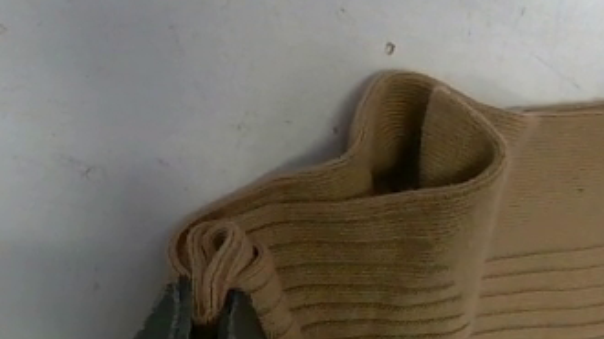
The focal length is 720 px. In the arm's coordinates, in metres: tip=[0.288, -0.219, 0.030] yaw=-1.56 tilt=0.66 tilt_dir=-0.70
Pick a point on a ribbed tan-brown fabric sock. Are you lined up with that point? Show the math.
Ribbed tan-brown fabric sock: pixel (539, 251)
Spot straight below the gripper: (188, 276)
Gap right in the image ≈ 0.114 m
Gap up in the image ≈ -0.018 m (measured parallel to the ground, though from here the point appears above the landing spot)
Image right, in the arm's axes = (cos(yaw), sin(yaw)) = (cos(-1.56), sin(-1.56)) = (0.011, -1.000)
Image up, in the arm's axes = (-sin(yaw), cos(yaw)) = (1.000, 0.011)
Move = gap right · image right + gap up · image up = 0.114 · (0.011, -1.000) + (-0.018) · (1.000, 0.011) = (-0.017, -0.114) m
Goal = tip + move = (0.288, -0.219) + (-0.017, -0.114) = (0.271, -0.333) m
Distance to move = √((-0.017)² + (-0.114)²) = 0.115 m
Lined up (within 0.02 m)? 0.115 ≥ 0.02, so no
